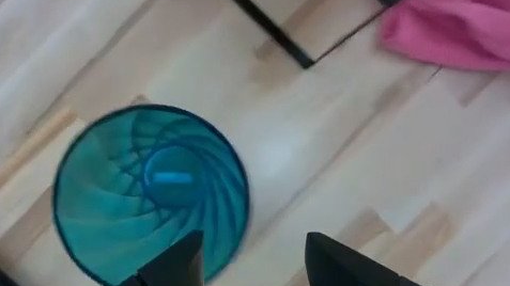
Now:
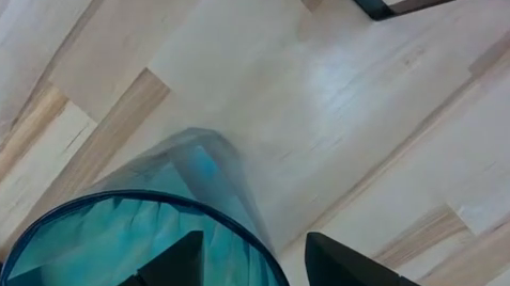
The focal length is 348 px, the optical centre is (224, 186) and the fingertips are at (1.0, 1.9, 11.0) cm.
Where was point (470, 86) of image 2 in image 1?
[375, 119]
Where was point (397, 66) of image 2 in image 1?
[323, 102]
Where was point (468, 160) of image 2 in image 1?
[381, 173]
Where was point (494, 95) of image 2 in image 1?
[391, 125]
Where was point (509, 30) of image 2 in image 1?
[393, 81]
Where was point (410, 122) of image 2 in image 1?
[335, 143]
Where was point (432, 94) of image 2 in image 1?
[349, 122]
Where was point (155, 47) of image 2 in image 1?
[150, 79]
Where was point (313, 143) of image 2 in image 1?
[267, 159]
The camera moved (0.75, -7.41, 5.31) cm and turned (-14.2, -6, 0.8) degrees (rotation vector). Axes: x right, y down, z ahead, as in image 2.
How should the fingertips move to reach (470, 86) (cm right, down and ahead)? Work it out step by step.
Same point in image 1: (375, 119)
Lens distortion: small
Corrected for the turn = (375, 119) rotated by (14.2, 6, -0.8) degrees = (435, 13)
Parallax in y = 13 - 86 = -73 px
Pixels from centre = 13 - 186 = -173 px
Depth = (focal length * move down - pixels from centre * move ahead) / parallax = (348 * (-7.41) - (-173) * 5.31) / (-73) = (-2578.68 - (-918.63)) / (-73) = -1660.05 / (-73) = 22.7 cm
Right of the camera: about 16.3 cm
Down from the camera: about -6.6 cm
From the fingertips = (right, down, depth) - fingertips = (16.3, -6.6, 22.7) - (1.0, 1.9, 11.0) = (15.3, -8.5, 11.7) cm
Would closing now pinch that exact spot? no
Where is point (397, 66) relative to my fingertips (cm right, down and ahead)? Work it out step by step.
Same point in image 1: (323, 102)
Lens distortion: small
Corrected for the turn = (323, 102) rotated by (14.2, 6, -0.8) degrees = (374, -5)
Parallax in y = -5 - 66 = -71 px
Pixels from centre = -5 - 186 = -191 px
Depth = (focal length * move down - pixels from centre * move ahead) / parallax = (348 * (-7.41) - (-191) * 5.31) / (-71) = (-2578.68 - (-1014.21)) / (-71) = -1564.47 / (-71) = 22.0 cm
Right of the camera = (x - centre x) * depth / focal length = (397 - 224) * 22.0 / 348 = 10.9 cm
Down from the camera = (y - centre y) * depth / focal length = (66 - 186) * 22.0 / 348 = -7.6 cm
From the fingertips = (right, down, depth) - fingertips = (10.9, -7.6, 22.0) - (1.0, 1.9, 11.0) = (9.9, -9.5, 11.0) cm
Would closing now pinch that exact spot? no
